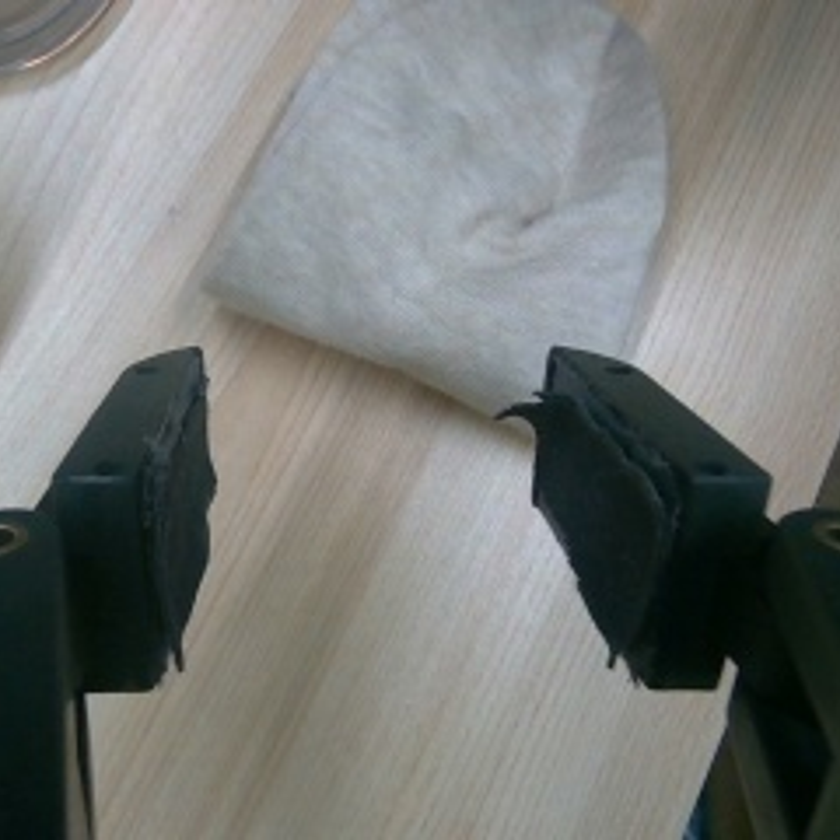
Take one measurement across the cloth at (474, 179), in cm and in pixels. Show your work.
Real size ≈ 8.0 cm
Edge pixels: (293, 105), (649, 252)
Apparent size = √((649 - 293)² + (252 - 105)²) = 385 px
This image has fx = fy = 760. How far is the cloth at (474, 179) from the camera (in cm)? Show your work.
Distance = focal length · real size / apparent size = 760 · 8.0 / 385 = 15.8 cm
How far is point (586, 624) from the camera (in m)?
0.16
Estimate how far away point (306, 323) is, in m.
0.15
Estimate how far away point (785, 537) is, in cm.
6.9
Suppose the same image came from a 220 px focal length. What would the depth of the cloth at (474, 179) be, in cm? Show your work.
Distance = focal length · real size / apparent size = 220 · 8.0 / 385 = 4.6 cm
